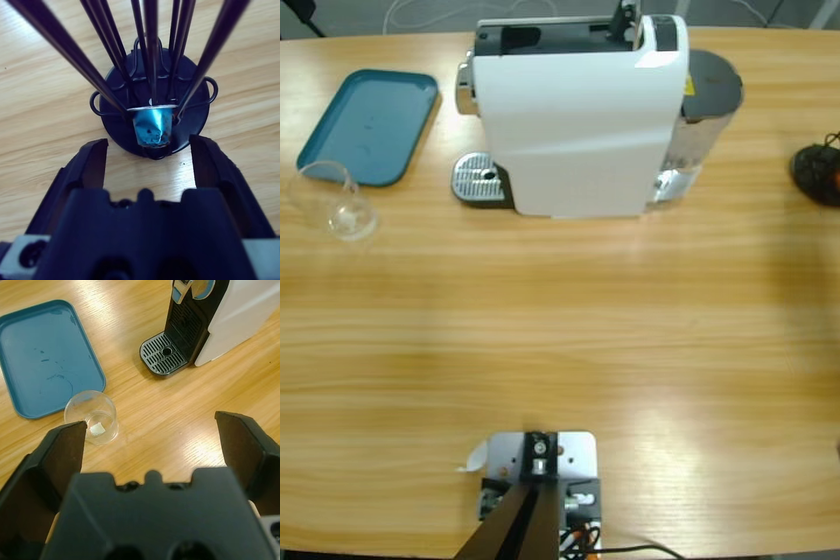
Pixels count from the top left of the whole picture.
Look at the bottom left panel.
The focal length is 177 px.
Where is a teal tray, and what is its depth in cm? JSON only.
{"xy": [43, 354], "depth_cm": 35.3}
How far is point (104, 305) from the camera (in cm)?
39.3
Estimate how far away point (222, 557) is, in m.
0.04
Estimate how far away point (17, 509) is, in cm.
6.6
